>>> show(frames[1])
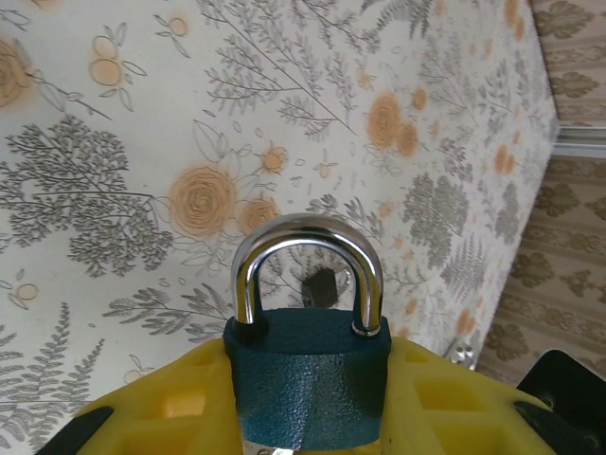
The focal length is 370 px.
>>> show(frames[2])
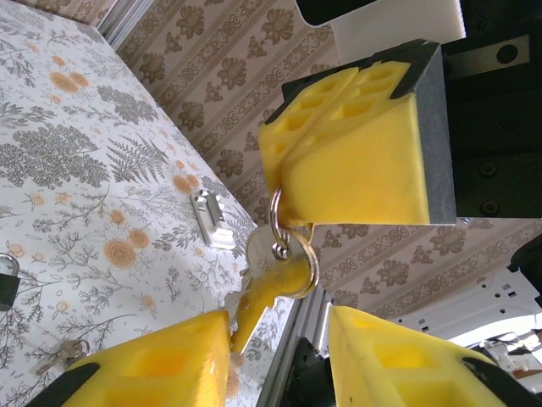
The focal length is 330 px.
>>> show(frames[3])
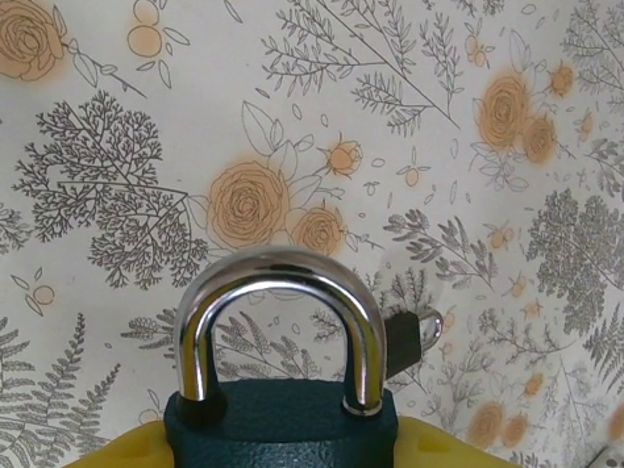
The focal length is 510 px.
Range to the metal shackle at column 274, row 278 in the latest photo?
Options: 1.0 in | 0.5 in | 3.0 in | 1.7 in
3.0 in
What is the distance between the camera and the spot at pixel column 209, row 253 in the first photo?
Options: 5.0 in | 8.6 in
8.6 in
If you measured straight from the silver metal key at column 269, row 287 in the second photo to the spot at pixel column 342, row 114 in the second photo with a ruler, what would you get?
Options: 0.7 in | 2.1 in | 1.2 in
2.1 in
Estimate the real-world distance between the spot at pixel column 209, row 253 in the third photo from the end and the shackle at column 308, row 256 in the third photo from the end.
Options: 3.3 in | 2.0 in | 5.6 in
3.3 in
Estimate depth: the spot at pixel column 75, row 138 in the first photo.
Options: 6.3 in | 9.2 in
6.3 in
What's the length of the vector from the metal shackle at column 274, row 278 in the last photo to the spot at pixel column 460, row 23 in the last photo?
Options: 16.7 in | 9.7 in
9.7 in
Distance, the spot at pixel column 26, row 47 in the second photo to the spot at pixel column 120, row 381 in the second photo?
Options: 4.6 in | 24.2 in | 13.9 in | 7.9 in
24.2 in
